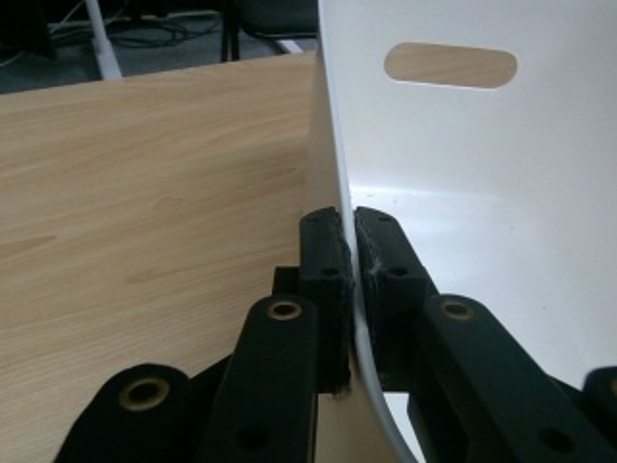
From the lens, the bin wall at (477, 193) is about 0.307 meters away.
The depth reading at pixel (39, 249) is 0.259 meters.
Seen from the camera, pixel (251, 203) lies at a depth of 0.305 meters.
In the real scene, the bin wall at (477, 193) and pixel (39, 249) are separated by 0.298 meters, point to point.
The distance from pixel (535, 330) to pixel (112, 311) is 0.241 meters.
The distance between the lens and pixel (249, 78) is 0.436 meters.
